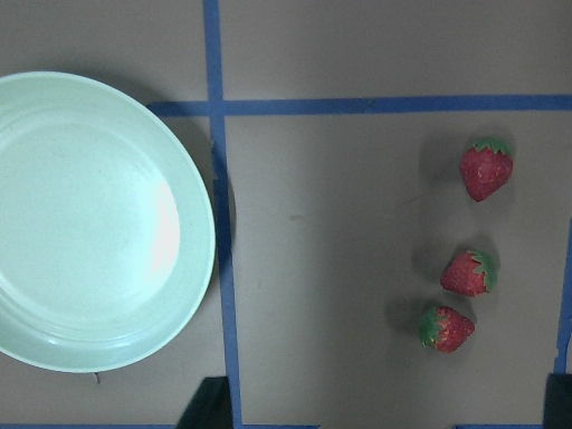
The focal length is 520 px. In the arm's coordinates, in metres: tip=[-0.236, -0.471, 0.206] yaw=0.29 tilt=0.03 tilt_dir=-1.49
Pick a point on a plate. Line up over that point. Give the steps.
Plate: at (83, 223)
Going straight down, the gripper lands at: (373, 253)
Offset right in the image ≈ -0.196 m
Offset up in the image ≈ 0.025 m
Image right, in the arm's axes = (cos(yaw), sin(yaw)) = (cos(0.29), sin(0.29)) = (0.958, 0.286)
Image up, in the arm's axes = (-sin(yaw), cos(yaw)) = (-0.286, 0.958)
Move = offset right * image right + offset up * image up = -0.196 * (0.958, 0.286) + 0.025 * (-0.286, 0.958) = (-0.195, -0.032) m
Target = tip + move = (-0.236, -0.471) + (-0.195, -0.032) = (-0.431, -0.503) m
Distance to move = sqrt((-0.195)^2 + (-0.032)^2) = 0.198 m
Lined up before moving (within 0.02 m)? 0.198 >= 0.02, so no
